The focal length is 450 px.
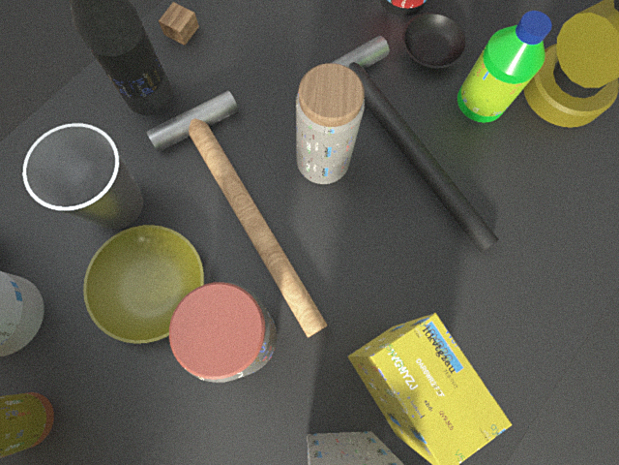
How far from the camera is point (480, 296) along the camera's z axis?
0.51 m

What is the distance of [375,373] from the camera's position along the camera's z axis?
1.174 ft

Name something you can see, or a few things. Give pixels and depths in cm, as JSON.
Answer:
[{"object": "jar", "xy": [328, 121], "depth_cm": 40.0}, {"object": "bottle", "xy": [504, 68], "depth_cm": 47.7}, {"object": "bowl", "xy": [434, 40], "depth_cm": 59.8}, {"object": "box", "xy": [429, 390], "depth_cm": 32.8}]

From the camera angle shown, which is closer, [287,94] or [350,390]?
[350,390]

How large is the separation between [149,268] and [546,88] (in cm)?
51.8

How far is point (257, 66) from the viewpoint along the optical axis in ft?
1.92

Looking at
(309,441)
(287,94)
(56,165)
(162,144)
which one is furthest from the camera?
(287,94)

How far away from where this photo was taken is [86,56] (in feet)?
4.52

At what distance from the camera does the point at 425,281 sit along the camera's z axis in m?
0.52

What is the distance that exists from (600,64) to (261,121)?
1.238 ft

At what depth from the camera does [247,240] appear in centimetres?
52.3

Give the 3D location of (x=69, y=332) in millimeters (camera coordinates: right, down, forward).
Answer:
(-262, 109, 491)

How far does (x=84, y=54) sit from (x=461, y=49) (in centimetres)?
123.2

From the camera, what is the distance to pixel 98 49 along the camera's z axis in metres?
0.44

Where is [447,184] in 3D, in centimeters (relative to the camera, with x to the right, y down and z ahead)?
(15.9, -5.5, 52.0)

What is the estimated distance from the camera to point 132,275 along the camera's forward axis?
19.89 inches

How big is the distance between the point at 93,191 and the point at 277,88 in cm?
25.7

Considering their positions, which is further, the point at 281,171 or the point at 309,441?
the point at 281,171
